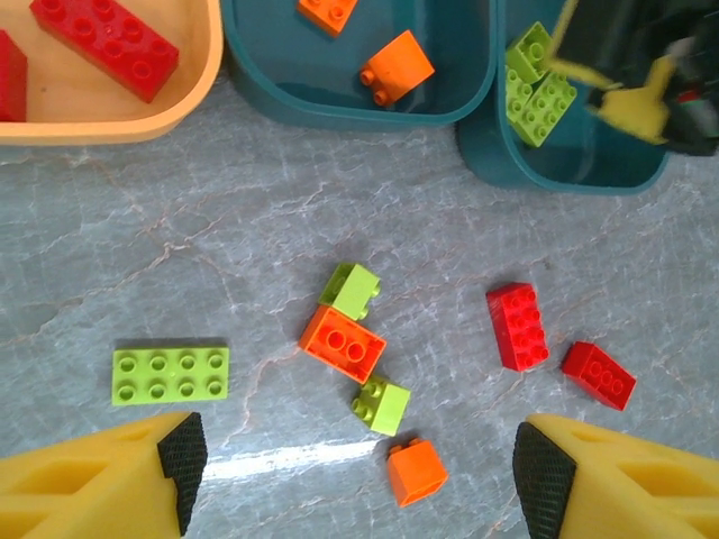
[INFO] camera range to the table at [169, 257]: 26.5 cm
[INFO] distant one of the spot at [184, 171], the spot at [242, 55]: the spot at [184, 171]
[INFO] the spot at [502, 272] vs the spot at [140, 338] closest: the spot at [140, 338]
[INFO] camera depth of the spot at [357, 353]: 29.1 cm
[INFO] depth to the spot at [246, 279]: 28.2 cm
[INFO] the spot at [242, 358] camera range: 28.2 cm
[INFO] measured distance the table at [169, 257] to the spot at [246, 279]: 4.8 cm
